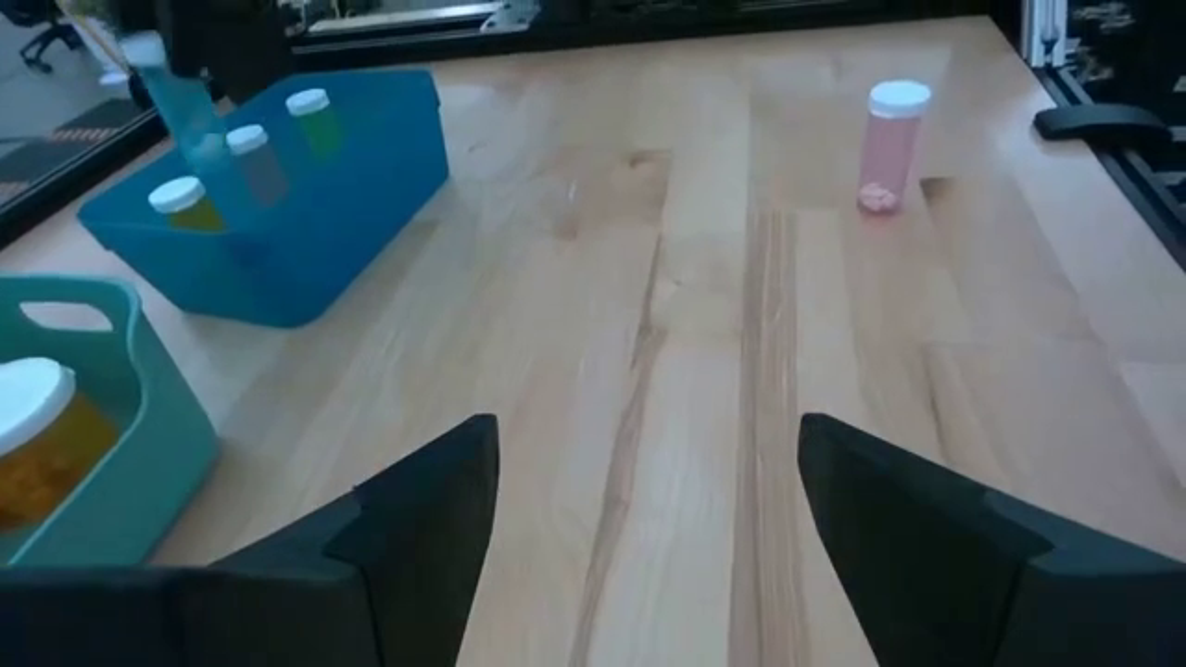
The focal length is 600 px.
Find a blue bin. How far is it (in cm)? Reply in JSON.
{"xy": [262, 275], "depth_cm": 29.1}
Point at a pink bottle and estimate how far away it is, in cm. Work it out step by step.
Location: (899, 99)
Edges: (869, 210), (904, 81)
Size in the image = √((904 - 869)² + (210 - 81)²) = 134 px
True size ≈ 6.4 cm
Depth = focal length × true size / size in the image = 600 × 6.4 / 134 = 28.7 cm
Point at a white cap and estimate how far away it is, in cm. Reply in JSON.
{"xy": [34, 378], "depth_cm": 20.8}
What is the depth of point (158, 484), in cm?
22.2
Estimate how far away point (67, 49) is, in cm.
428.4
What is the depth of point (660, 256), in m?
0.317
